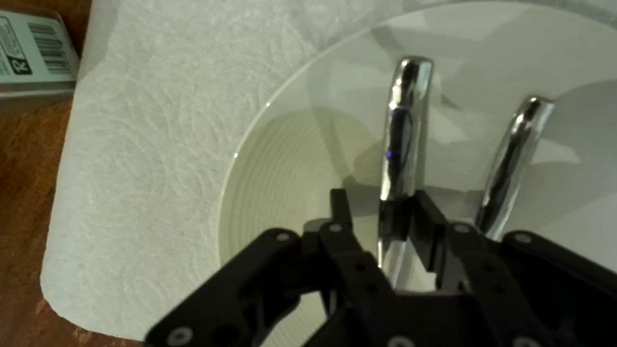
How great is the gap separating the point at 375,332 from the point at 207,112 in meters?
0.145

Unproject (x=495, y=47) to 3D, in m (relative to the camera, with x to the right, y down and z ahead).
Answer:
(0.074, -0.051, 0.143)

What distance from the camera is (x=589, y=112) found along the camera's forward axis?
150 millimetres

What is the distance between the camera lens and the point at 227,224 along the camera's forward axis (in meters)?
0.172

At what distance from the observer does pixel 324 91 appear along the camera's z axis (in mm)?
155

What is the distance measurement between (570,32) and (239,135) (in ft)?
0.483

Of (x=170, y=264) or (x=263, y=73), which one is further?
(x=170, y=264)

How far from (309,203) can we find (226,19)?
0.098m

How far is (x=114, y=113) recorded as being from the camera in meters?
0.191

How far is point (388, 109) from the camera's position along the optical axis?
0.521 ft

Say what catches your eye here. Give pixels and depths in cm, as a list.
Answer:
- white plate (289,164): 17.1 cm

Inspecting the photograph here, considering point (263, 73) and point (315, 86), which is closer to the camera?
point (315, 86)

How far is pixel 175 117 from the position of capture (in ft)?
0.612

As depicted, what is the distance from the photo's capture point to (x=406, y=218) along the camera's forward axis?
0.167 meters

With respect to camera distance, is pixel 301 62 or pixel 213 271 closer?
pixel 301 62

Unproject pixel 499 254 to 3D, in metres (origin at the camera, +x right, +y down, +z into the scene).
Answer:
(0.063, 0.027, 0.119)

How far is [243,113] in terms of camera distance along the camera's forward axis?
181mm

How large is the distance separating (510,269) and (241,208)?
0.376 ft
